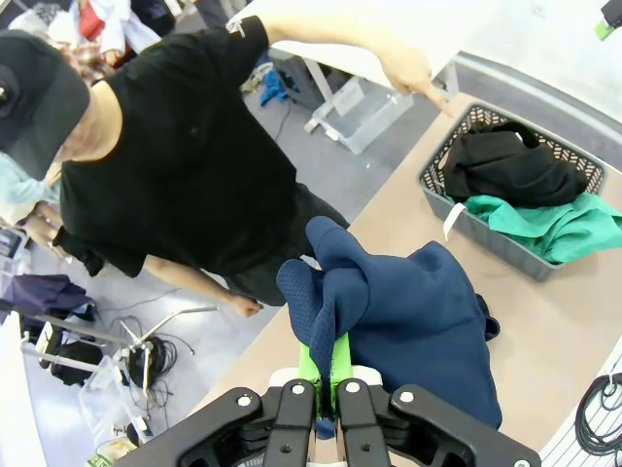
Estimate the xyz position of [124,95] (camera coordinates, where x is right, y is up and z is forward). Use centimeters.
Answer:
(-29.4, 22.2, 46.7)

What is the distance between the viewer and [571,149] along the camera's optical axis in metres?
0.484

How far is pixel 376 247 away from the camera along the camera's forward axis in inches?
28.42

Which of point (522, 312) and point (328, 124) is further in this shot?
point (328, 124)

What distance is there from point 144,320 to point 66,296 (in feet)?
2.538

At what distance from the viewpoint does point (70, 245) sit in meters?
2.398

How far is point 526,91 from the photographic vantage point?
1627mm

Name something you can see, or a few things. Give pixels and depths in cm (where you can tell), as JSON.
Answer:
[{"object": "teal-green bottoms", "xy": [543, 224], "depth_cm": 47.1}, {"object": "navy cloth", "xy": [417, 311]}]

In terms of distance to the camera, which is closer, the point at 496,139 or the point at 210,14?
the point at 496,139

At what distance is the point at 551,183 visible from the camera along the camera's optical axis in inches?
17.53

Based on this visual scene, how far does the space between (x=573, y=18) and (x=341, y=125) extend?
58.17 inches

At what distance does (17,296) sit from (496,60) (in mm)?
3599

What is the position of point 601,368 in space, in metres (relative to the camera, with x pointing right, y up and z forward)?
(0.509, -0.229, 0.437)

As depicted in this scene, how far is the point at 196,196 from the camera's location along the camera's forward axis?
24.43 inches

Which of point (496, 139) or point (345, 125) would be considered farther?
point (345, 125)

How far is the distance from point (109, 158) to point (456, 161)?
1.814ft

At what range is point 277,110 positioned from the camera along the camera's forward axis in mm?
2430

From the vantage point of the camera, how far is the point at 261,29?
57.7cm
